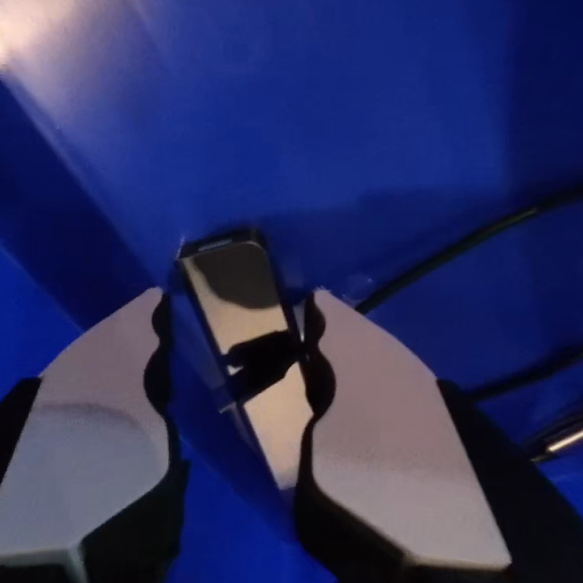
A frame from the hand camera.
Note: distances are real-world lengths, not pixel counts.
**What is the distance between pixel <120, 134> and pixel <425, 371>, measured point to point? Roughly is fine. Tell me briefly.**
About 10 centimetres, straight-line.

**distance from camera to pixel <342, 331>? Roughly is fine. Tell me briefly.**
11 centimetres from the camera.

**Who's closer to the camera, pixel <565, 153> or pixel <425, 371>? Tell me briefly.**
Going with pixel <425, 371>.

**Tell me how far into the scene pixel <347, 339> sits, measured from the camera. Roughly is fine. Tell me briefly.**
Close to 11 centimetres.

**Can you tell how far pixel <425, 188> is from the camera? Roughly is fine. Tell me briefly.**
Looks like 14 centimetres.

**how far apart pixel <347, 339> and pixel <565, 153>
Roughly is fine. Tell me briefly.**
~8 centimetres

**Guess how far pixel <315, 363> is from the lens. Roughly is fine. Tell me briefly.**
10 centimetres, roughly.

**What's the distance from my viewpoint to pixel <120, 134>? Roughly is fine. Answer in a sentence.**
I'd estimate 12 centimetres.

